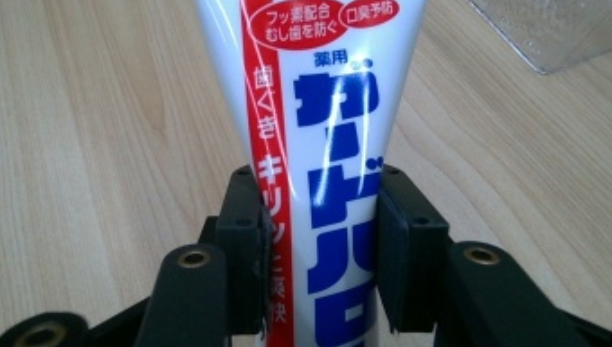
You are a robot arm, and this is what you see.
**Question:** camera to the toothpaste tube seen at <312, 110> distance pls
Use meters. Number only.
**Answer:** 0.076

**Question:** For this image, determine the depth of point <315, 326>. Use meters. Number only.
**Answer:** 0.083

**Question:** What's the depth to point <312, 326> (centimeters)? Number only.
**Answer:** 8.3

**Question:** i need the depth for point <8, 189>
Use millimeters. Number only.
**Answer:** 174

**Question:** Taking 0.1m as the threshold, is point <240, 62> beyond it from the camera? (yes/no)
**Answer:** No

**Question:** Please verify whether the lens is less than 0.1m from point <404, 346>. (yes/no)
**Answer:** No

